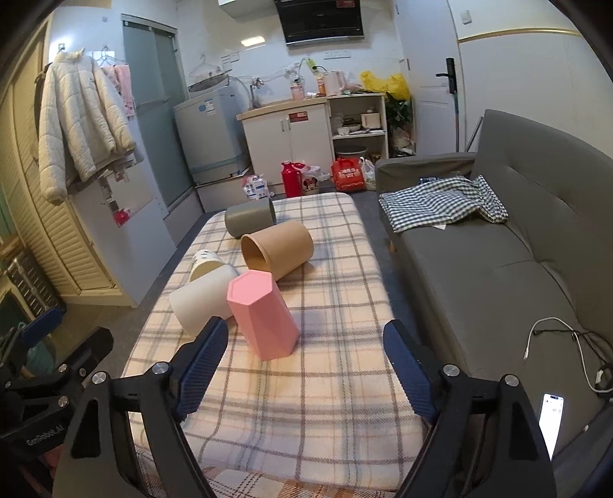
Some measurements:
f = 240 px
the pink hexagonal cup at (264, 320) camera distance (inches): 9.0
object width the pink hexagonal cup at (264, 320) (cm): 5.8
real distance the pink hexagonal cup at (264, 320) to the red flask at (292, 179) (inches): 63.0
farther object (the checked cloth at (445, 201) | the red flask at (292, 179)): red flask
